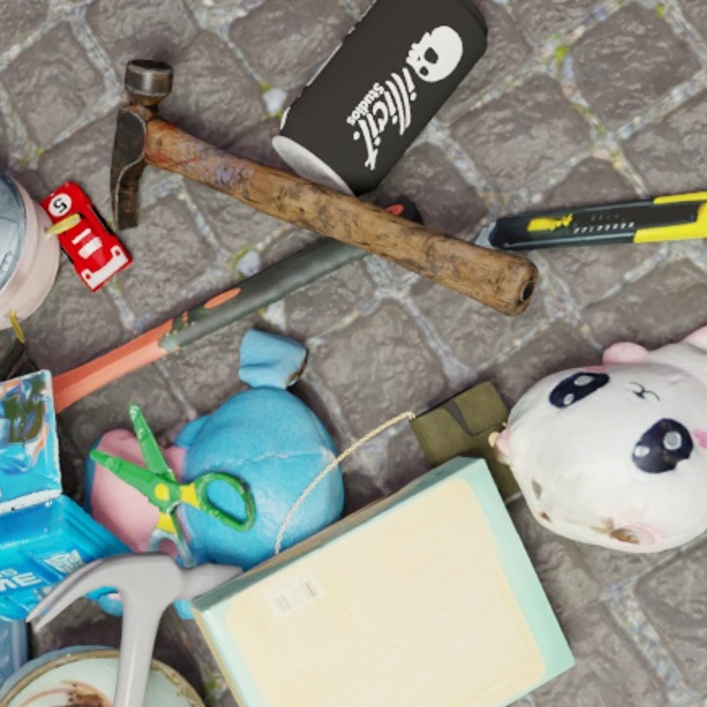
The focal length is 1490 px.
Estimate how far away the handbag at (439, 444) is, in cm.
91.8
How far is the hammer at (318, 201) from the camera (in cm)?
96.2
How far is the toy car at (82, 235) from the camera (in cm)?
107.6
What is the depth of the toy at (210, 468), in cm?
97.9
